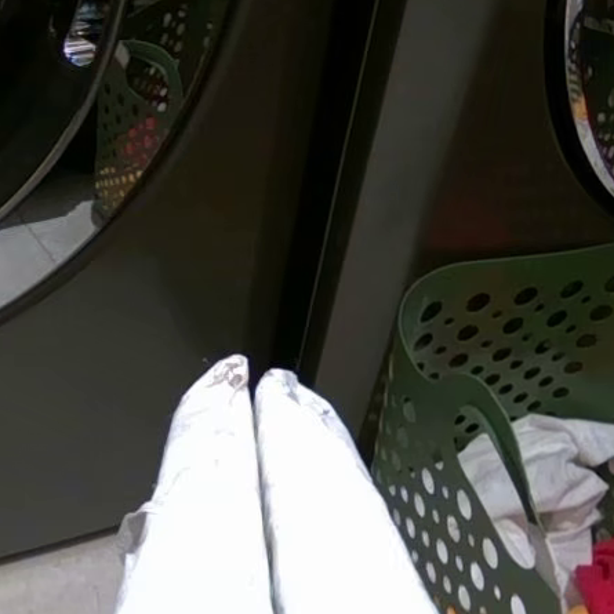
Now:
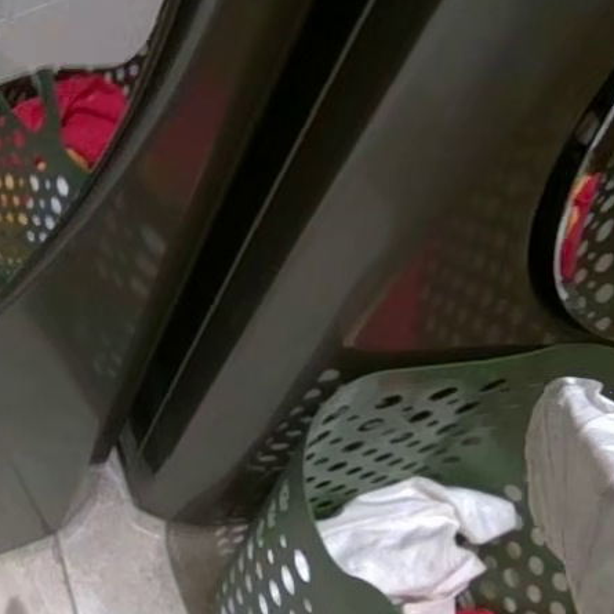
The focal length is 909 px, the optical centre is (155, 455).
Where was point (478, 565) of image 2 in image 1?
[599, 482]
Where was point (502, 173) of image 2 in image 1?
[508, 45]
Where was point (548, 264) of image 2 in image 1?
[576, 137]
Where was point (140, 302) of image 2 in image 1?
[258, 193]
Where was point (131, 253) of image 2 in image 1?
[246, 137]
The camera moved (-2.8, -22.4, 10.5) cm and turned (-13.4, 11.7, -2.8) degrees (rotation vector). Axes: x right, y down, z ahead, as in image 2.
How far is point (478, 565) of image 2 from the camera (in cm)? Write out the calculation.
Match in image 1: (599, 482)
Lens distortion: small
Corrected for the turn = (599, 482) rotated by (13.4, -11.7, 2.8) degrees = (396, 288)
Parallax in y = 288 - 565 = -277 px
Pixels from centre = 288 - 455 = -167 px
Depth = (focal length * move down - pixels from centre * move ahead) / parallax = (909 * (-22.4) - (-167) * 10.5) / (-277) = (-20361.6 - (-1753.5)) / (-277) = -18608.1 / (-277) = 67.2 cm
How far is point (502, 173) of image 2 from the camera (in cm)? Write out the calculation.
Match in image 1: (508, 45)
Lens distortion: small
Corrected for the turn = (508, 45) rotated by (13.4, -11.7, 2.8) degrees = (367, -193)
Parallax in y = -193 - 173 = -366 px
Pixels from centre = -193 - 455 = -648 px
Depth = (focal length * move down - pixels from centre * move ahead) / parallax = (909 * (-22.4) - (-648) * 10.5) / (-366) = (-20361.6 - (-6804)) / (-366) = -13557.6 / (-366) = 37.0 cm
